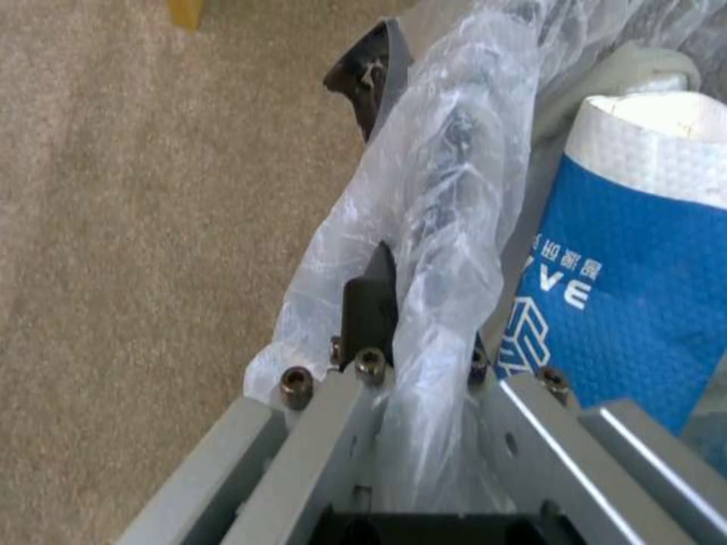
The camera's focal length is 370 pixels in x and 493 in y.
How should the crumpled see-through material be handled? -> Gently, to avoid tearing or snagging it.
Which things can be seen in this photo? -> There is a metal gripper, crumpled clear plastic, a blue and white item with lettering, a dark curved object, a small yellow piece and a brown speckled surface.
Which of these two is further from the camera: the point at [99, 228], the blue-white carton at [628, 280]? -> the point at [99, 228]
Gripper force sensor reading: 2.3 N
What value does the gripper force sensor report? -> The gripper force sensor reports 2.3 N.
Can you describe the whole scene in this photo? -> A metal gripper is closed around or resting over crumpled clear plastic, seen from above. A blue and white item with white lettering and a logo lies to the right, and a brown speckled surface fills the left side. A dark curved object sits near the top, and a bit of something yellow shows at the upper left edge.
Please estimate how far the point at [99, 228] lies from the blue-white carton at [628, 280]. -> about 0.403 meters
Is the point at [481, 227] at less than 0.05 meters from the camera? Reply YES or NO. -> NO
